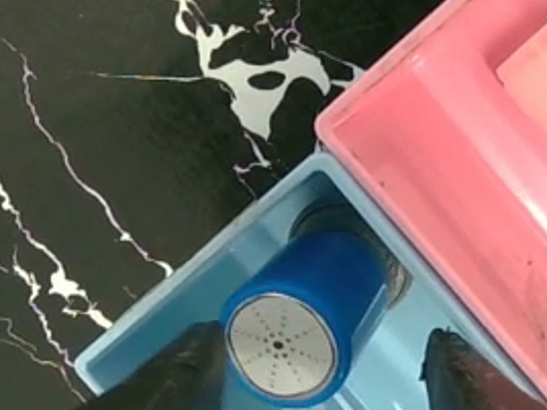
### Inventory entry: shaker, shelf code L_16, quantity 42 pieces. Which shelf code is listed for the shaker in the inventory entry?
The listed shelf code is L_16.

### Tell me the distance from the viewpoint to the blue-capped bottle near [288, 331]. (in m) Just the number.
0.149

### Could you tell me how far apart the pink tray near [496, 147] and the blue-capped bottle near [288, 331] really are (m)? Just the number.
0.077

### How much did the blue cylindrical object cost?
The photo can't tell.

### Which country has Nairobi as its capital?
Nairobi is the capital of Kenya.

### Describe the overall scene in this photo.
A light blue container and a pink container sit side by side on a black surface with white, marble-like veins. Inside the light blue container lies a blue cylindrical object with a round, perforated, silvery end. Dark, blurry gripper fingers show near the bottom of the view.

